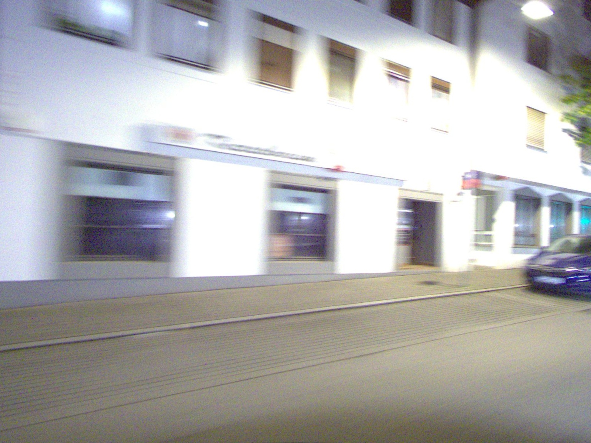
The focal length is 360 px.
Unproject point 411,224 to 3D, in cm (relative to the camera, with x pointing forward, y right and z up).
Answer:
(1188, 379, -9)

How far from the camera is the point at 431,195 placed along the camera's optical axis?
11221mm

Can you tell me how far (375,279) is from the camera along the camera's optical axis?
9.32 meters

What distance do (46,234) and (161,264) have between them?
199 cm

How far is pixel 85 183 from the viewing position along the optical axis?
689 cm

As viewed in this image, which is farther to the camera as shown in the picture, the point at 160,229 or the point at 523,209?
the point at 523,209

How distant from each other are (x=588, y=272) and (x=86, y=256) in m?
10.5

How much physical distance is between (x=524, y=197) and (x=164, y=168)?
13414mm

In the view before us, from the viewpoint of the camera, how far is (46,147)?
6.38 meters

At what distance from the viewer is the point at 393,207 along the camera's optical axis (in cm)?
1041

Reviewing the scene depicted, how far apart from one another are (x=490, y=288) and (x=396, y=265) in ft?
8.13

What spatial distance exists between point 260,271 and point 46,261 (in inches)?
160

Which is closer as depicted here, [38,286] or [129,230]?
[38,286]

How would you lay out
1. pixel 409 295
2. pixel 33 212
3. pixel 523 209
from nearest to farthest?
pixel 33 212 < pixel 409 295 < pixel 523 209

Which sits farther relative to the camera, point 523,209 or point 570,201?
point 570,201

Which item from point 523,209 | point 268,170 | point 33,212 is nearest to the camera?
point 33,212

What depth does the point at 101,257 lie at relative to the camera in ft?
22.7

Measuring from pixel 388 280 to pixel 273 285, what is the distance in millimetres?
2993

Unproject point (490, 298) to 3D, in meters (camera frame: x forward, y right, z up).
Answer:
(7.85, 4.24, -1.60)

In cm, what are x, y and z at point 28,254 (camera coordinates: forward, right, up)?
(625, -455, -55)

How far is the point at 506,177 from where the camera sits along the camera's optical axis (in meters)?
13.2

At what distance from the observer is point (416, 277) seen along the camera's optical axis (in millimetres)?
9843

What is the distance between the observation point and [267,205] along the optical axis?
27.6 feet
